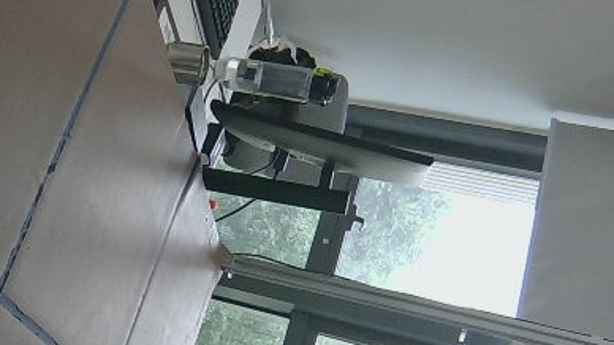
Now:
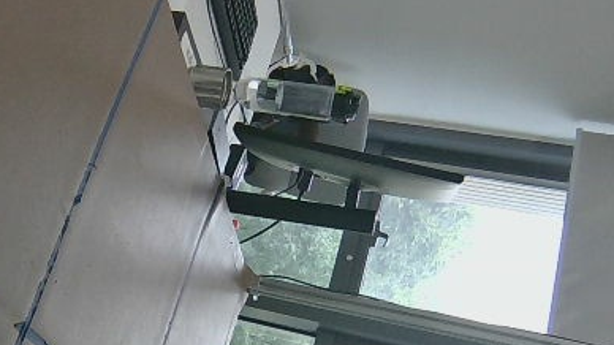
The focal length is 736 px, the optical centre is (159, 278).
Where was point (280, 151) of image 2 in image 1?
[258, 130]
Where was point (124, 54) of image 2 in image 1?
[100, 26]
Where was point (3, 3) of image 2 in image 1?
out of view
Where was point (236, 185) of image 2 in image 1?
[213, 164]
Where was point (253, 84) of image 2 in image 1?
[233, 64]
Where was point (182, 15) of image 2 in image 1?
out of view
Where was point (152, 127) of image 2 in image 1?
[128, 100]
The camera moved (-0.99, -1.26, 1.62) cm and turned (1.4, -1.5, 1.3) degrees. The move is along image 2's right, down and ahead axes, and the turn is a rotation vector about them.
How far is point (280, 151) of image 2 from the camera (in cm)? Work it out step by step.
Match in image 1: (258, 130)
Lens distortion: small
With the camera's turn undone = (258, 130) rotated by (-1.4, 1.5, -1.3) degrees = (274, 146)
Shift in x = 274 - 280 = -6 px, too small to triangulate
Depth by eye ≈ 108.4 cm
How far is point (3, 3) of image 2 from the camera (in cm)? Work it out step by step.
Match in image 1: out of view, so can't triangulate
Depth by eye ≈ 53.4 cm
